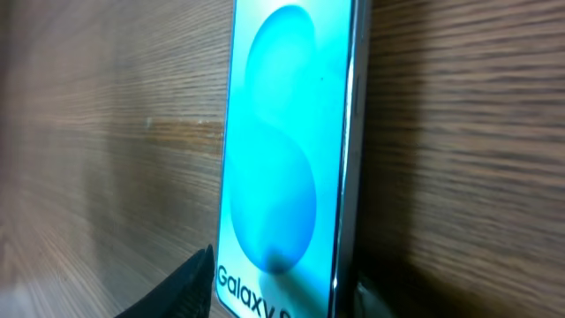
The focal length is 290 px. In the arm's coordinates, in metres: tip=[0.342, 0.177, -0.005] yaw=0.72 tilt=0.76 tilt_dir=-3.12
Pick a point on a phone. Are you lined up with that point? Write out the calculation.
Phone: pixel (293, 133)
Spot straight below the gripper: (281, 262)
Error right in the picture ≈ 0.005 m
Error up in the picture ≈ 0.042 m
Picture right, in the arm's axes = (cos(yaw), sin(yaw)) = (cos(0.72), sin(0.72)) = (0.752, 0.659)
Picture up, in the arm's axes = (-sin(yaw), cos(yaw)) = (-0.659, 0.752)
Move = error right · picture right + error up · picture up = 0.005 · (0.752, 0.659) + 0.042 · (-0.659, 0.752) = (-0.024, 0.035) m
Goal = tip + move = (0.342, 0.177) + (-0.024, 0.035) = (0.318, 0.212) m
Distance to move = √((-0.024)² + 0.035²) = 0.042 m
Lined up (within 0.02 m)? 0.042 ≥ 0.02, so no
